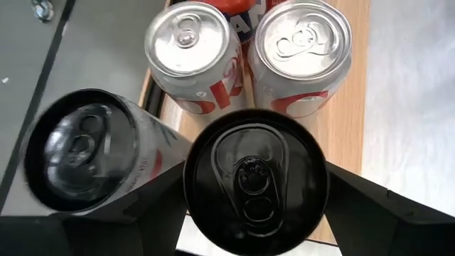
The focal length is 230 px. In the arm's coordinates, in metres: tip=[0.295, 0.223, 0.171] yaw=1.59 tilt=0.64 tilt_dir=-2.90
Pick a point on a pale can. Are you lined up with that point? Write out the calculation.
Pale can: at (81, 148)
Spot straight below the gripper: (250, 170)
Offset right in the image ≈ -0.070 m
Offset up in the image ≈ 0.008 m
Image right, in the arm's axes = (cos(yaw), sin(yaw)) = (cos(1.59), sin(1.59)) = (-0.019, 1.000)
Image up, in the arm's axes = (-sin(yaw), cos(yaw)) = (-1.000, -0.019)
Move = offset right × image right + offset up × image up = -0.070 × (-0.019, 1.000) + 0.008 × (-1.000, -0.019) = (-0.007, -0.070) m
Goal = tip + move = (0.295, 0.223) + (-0.007, -0.070) = (0.288, 0.153) m
Length of the move = √((-0.007)² + (-0.070)²) = 0.070 m
Lined up (within 0.02 m)? 0.070 ≥ 0.02, so no
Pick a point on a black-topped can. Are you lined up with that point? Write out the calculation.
Black-topped can: at (257, 180)
Spot straight below the gripper: (250, 170)
Offset right in the image ≈ 0.004 m
Offset up in the image ≈ -0.006 m
Image right, in the arm's axes = (cos(yaw), sin(yaw)) = (cos(1.59), sin(1.59)) = (-0.019, 1.000)
Image up, in the arm's axes = (-sin(yaw), cos(yaw)) = (-1.000, -0.019)
Move = offset right × image right + offset up × image up = 0.004 × (-0.019, 1.000) + (-0.006) × (-1.000, -0.019) = (0.006, 0.004) m
Goal = tip + move = (0.295, 0.223) + (0.006, 0.004) = (0.301, 0.227) m
Length of the move = √(0.006² + 0.004²) = 0.007 m
Lined up (within 0.02 m)? 0.007 < 0.02, so yes
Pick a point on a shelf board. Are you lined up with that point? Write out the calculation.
Shelf board: at (352, 107)
Spot straight below the gripper: (250, 170)
Offset right in the image ≈ 0.096 m
Offset up in the image ≈ 0.077 m
Image right, in the arm's axes = (cos(yaw), sin(yaw)) = (cos(1.59), sin(1.59)) = (-0.019, 1.000)
Image up, in the arm's axes = (-sin(yaw), cos(yaw)) = (-1.000, -0.019)
Move = offset right × image right + offset up × image up = 0.096 × (-0.019, 1.000) + 0.077 × (-1.000, -0.019) = (-0.079, 0.095) m
Goal = tip + move = (0.295, 0.223) + (-0.079, 0.095) = (0.216, 0.318) m
Length of the move = √((-0.079)² + 0.095²) = 0.124 m
Lined up (within 0.02 m)? 0.124 ≥ 0.02, so no
